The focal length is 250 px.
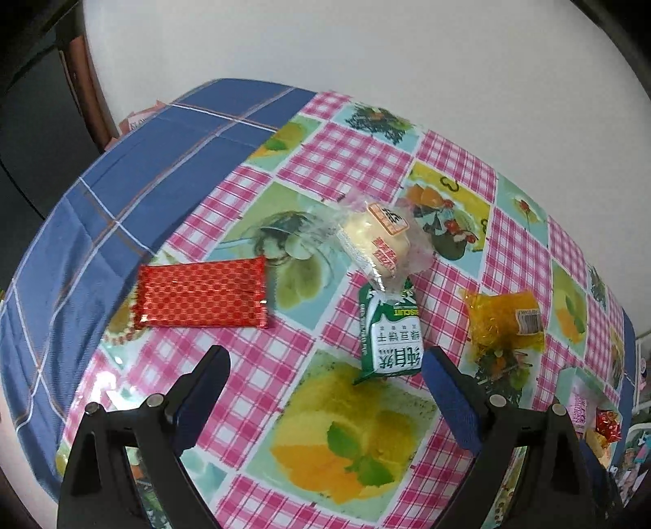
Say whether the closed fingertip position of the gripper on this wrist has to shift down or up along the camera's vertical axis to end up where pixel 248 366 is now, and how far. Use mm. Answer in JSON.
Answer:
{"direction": "down", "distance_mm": 30}

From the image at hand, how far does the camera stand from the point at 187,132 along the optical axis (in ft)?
0.927

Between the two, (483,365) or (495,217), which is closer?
(483,365)

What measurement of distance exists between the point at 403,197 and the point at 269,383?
0.728 ft

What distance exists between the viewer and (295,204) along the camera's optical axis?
0.775 feet

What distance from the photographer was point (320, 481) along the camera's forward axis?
0.460ft

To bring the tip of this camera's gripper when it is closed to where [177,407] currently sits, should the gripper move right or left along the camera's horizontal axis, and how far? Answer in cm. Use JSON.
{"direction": "left", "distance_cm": 4.7}

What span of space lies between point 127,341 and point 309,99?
421 mm

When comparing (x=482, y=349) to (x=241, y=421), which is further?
(x=482, y=349)

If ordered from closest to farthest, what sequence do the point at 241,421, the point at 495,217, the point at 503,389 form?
the point at 241,421
the point at 503,389
the point at 495,217

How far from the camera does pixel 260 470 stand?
13.9 cm

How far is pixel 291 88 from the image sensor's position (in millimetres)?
354

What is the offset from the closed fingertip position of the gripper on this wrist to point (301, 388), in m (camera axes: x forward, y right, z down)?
(0.040, -0.016, 0.045)

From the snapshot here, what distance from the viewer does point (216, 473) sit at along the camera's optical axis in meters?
0.132

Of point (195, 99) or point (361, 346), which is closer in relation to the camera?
point (361, 346)

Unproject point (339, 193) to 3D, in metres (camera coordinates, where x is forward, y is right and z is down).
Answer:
(0.245, 0.016, -0.088)

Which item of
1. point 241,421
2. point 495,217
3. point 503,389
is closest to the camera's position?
point 241,421

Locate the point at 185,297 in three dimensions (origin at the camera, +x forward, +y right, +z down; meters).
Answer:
(0.177, -0.110, 0.014)

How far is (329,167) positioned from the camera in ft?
0.847

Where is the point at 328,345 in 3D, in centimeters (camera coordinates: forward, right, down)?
(18.5, 0.3, 5.0)

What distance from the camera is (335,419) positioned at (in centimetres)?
16.3

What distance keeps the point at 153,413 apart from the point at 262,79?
1.758 ft

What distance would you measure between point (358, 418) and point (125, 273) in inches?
9.69

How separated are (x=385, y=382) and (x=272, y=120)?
1.159 feet

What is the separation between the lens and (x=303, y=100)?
1.100 ft

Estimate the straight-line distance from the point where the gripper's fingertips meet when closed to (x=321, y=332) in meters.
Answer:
0.059

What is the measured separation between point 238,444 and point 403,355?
5.37 inches
